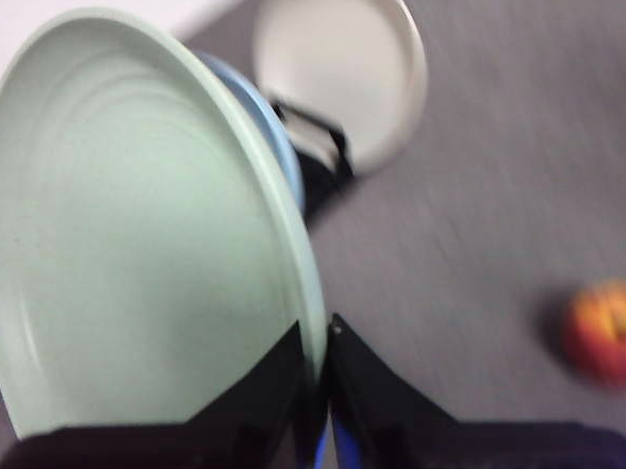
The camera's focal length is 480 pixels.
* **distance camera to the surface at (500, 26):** 601 millimetres
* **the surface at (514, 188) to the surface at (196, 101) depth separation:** 320 millimetres
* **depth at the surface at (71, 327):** 215 millimetres
